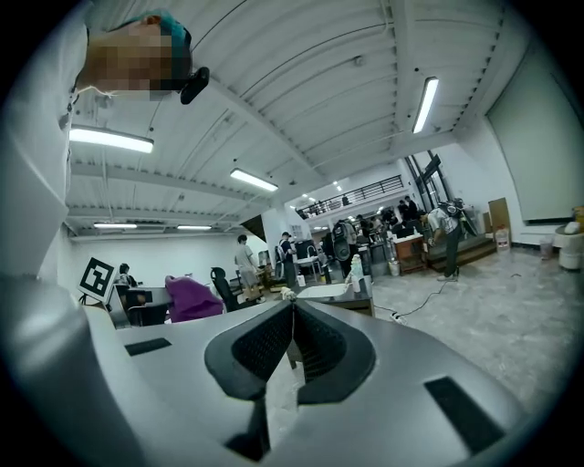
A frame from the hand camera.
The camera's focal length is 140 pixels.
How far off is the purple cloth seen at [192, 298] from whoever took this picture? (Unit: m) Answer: 0.20
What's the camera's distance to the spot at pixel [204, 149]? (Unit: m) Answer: 1.69
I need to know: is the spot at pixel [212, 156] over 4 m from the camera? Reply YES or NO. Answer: NO.
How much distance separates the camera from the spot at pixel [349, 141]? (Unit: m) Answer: 2.30
